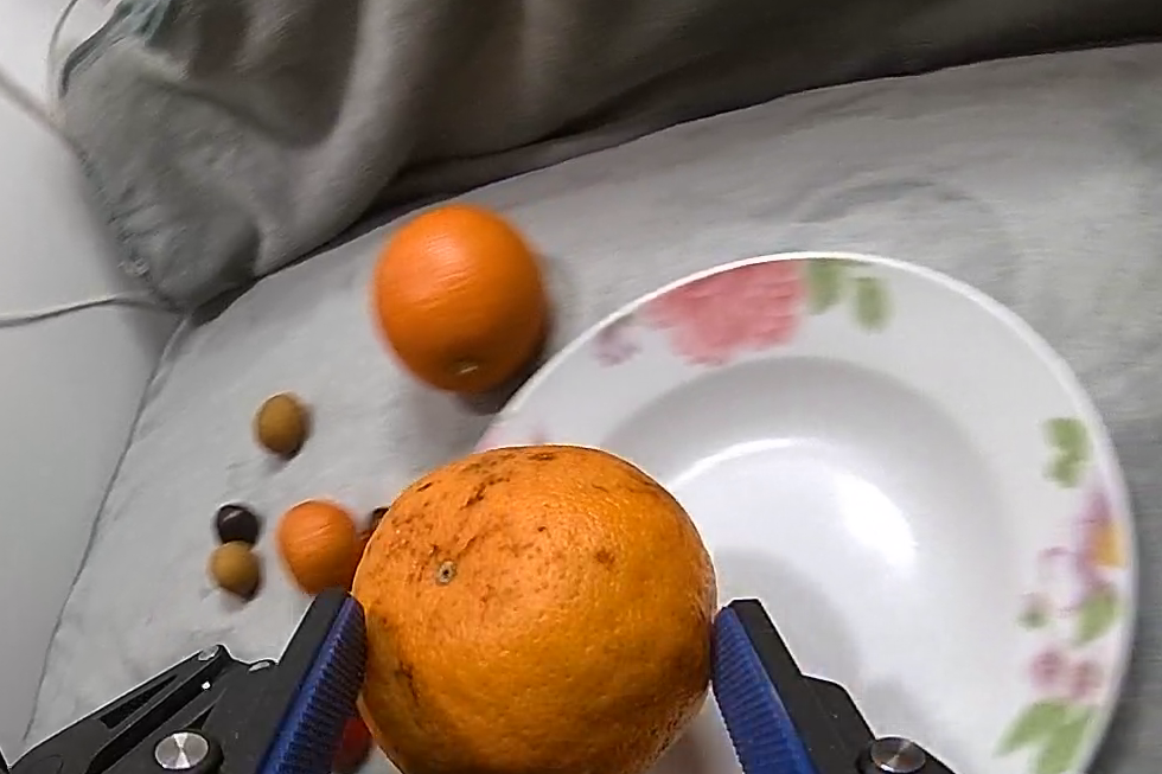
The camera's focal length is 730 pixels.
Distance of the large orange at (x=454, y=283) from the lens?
About 24.0 centimeters
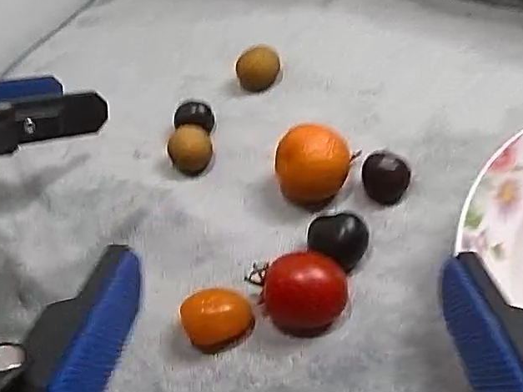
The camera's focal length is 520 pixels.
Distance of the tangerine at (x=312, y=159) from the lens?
About 23.6 centimeters
